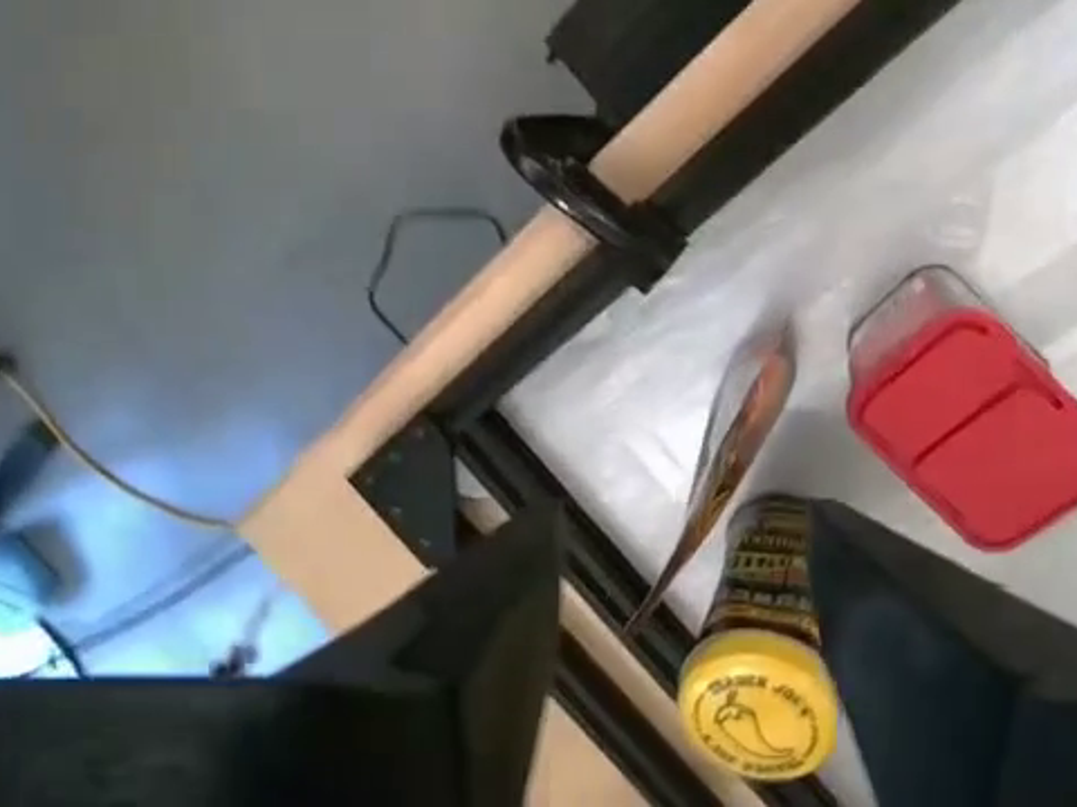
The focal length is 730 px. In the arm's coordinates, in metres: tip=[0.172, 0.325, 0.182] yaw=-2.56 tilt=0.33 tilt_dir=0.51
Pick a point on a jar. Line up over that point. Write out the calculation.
Jar: at (757, 671)
Spot straight below the gripper: (816, 309)
Gap right in the image: about 0.000 m
Gap up in the image: about -0.087 m
Image right, in the arm's axes = (cos(yaw), sin(yaw)) = (cos(-2.56), sin(-2.56)) = (-0.836, -0.549)
Image up, in the arm's axes = (-sin(yaw), cos(yaw)) = (0.549, -0.836)
Move = gap right * image right + gap up * image up = 0.000 * (-0.836, -0.549) + (-0.087) * (0.549, -0.836) = (-0.048, 0.073) m
New position = tip + move = (0.172, 0.325) + (-0.048, 0.073) = (0.124, 0.398) m
Length of the move = sqrt((-0.048)^2 + 0.073^2) = 0.087 m
Lined up before the move (within 0.02 m)? 0.087 >= 0.02, so no
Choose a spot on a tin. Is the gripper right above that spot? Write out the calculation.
Tin: at (981, 438)
Spot straight below the gripper: (816, 309)
Gap right in the image: about 0.053 m
Gap up in the image: about -0.018 m
Image right, in the arm's axes = (cos(yaw), sin(yaw)) = (cos(-2.56), sin(-2.56)) = (-0.836, -0.549)
Image up, in the arm's axes = (-sin(yaw), cos(yaw)) = (0.549, -0.836)
Move = gap right * image right + gap up * image up = 0.053 * (-0.836, -0.549) + (-0.018) * (0.549, -0.836) = (-0.054, -0.014) m
New position = tip + move = (0.172, 0.325) + (-0.054, -0.014) = (0.118, 0.311) m
Length of the move = sqrt((-0.054)^2 + (-0.014)^2) = 0.056 m
Lined up (within 0.02 m)? 0.056 >= 0.02, so no
